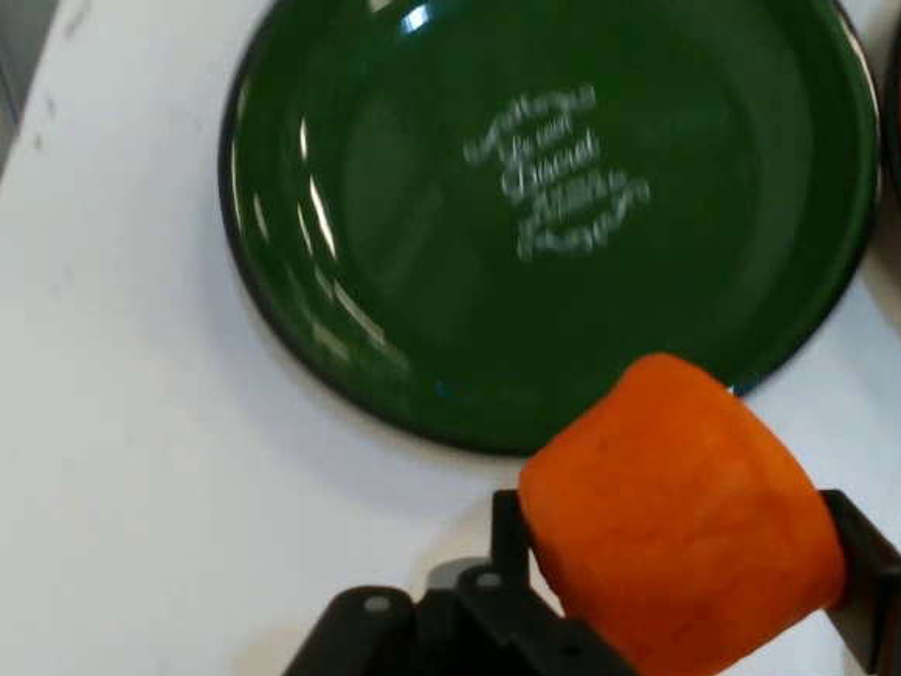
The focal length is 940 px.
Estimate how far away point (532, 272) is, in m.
0.338
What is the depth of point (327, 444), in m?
0.333
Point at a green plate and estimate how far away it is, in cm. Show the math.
Position in the image: (359, 296)
Edges: (227, 228), (872, 228)
Span in the image = 872 - 227 = 645 px
True span ≈ 21.5 cm
Distance from the camera = focal length × true span / span in the image = 940 × 21.5 / 645 = 31.3 cm
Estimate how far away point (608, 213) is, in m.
0.341
